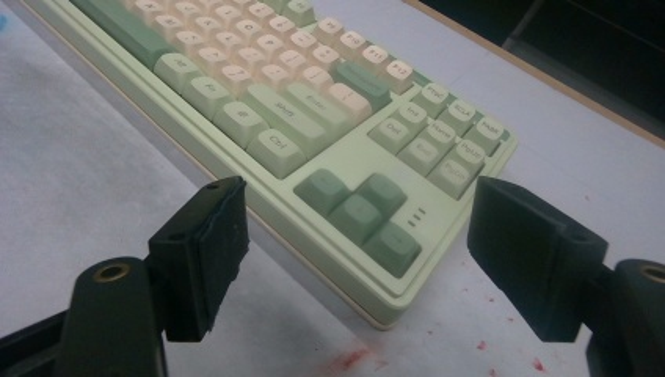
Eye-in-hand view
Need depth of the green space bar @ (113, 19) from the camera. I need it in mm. Its depth is about 180 millimeters.
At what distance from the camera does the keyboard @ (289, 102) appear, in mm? Roughly 178 millimeters from the viewpoint.
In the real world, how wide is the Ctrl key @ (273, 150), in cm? Probably around 2.3 centimeters.
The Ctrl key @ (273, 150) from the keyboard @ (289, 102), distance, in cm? Roughly 4.0 centimeters.
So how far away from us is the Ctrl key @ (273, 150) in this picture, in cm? Approximately 14.9 centimeters.
